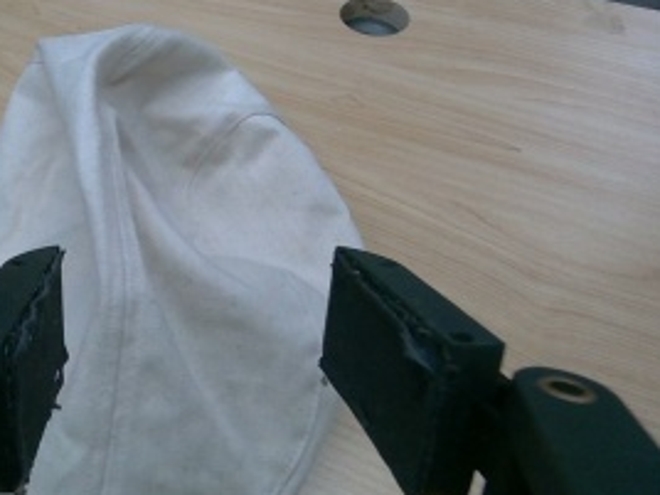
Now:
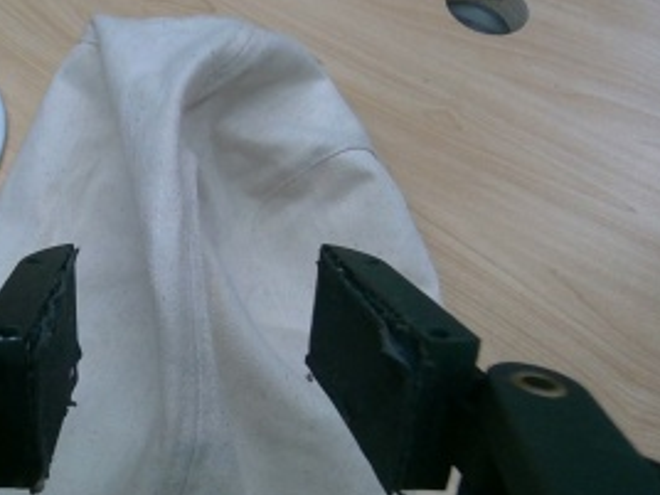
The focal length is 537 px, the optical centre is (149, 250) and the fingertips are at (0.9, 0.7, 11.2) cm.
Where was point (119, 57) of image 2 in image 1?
[56, 61]
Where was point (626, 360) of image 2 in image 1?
[530, 264]
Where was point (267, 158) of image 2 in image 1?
[189, 130]
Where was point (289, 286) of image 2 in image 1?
[226, 235]
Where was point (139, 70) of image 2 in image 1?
[69, 62]
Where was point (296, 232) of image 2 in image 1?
[226, 191]
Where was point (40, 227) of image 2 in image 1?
[9, 211]
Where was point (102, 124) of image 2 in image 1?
[53, 123]
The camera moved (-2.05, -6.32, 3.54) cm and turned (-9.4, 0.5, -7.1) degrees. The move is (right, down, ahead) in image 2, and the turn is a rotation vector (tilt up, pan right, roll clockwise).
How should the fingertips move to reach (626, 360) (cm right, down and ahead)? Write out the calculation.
Same point in image 1: (530, 264)
Lens distortion: small
Corrected for the turn = (530, 264) rotated by (9.4, -0.5, 7.1) degrees = (525, 223)
Disparity in y = 223 - 360 = -137 px
Pixels from centre = 223 - 250 = -27 px
Depth = (focal length * move down - pixels from centre * move ahead) / disparity = (537 * (-6.32) - (-27) * 3.54) / (-137) = (-3393.84 - (-95.58)) / (-137) = -3298.26 / (-137) = 24.1 cm
Right of the camera ~ 21.7 cm
Down from the camera ~ 5.0 cm
Offset = (right, down, depth) - fingertips = (21.7, 5.0, 24.1) - (0.9, 0.7, 11.2) = (20.8, 4.3, 12.9) cm
Would the fingertips close on that exact spot? no
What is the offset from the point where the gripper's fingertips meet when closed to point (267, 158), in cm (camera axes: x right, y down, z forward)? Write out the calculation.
Same point in image 1: (189, 130)
Lens distortion: small
Corrected for the turn = (189, 130) rotated by (9.4, -0.5, 7.1) degrees = (207, 39)
Disparity in y = 39 - 158 = -119 px
Pixels from centre = 39 - 250 = -211 px
Depth = (focal length * move down - pixels from centre * move ahead) / disparity = (537 * (-6.32) - (-211) * 3.54) / (-119) = (-3393.84 - (-746.94)) / (-119) = -2646.9 / (-119) = 22.2 cm
Right of the camera = (x - centre x) * depth / focal length = (267 - 149) * 22.2 / 537 = 4.9 cm
Down from the camera = (y - centre y) * depth / focal length = (158 - 250) * 22.2 / 537 = -3.8 cm
Offset = (right, down, depth) - fingertips = (4.9, -3.8, 22.2) - (0.9, 0.7, 11.2) = (4.0, -4.5, 11.0) cm
Would the fingertips close on that exact spot? no
